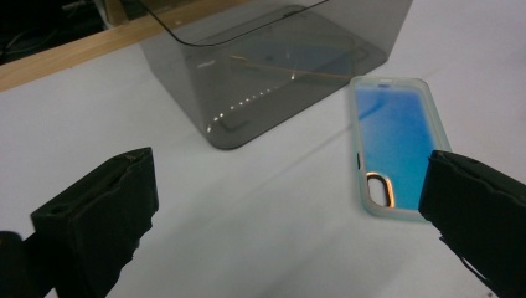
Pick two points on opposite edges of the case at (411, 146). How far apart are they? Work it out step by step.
True span ≈ 8.1 cm
Endpoints: (356, 152), (448, 143)
Apparent span = √((448 − 356)² + (152 − 143)²) = 92 px
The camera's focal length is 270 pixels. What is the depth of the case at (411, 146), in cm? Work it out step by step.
Depth = focal length × true span / apparent span = 270 × 8.1 / 92 = 23.8 cm
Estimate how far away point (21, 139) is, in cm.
24.2
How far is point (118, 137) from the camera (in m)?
0.240
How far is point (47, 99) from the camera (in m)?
0.272
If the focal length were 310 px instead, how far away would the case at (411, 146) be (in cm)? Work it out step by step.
Depth = focal length × true span / apparent span = 310 × 8.1 / 92 = 27.3 cm
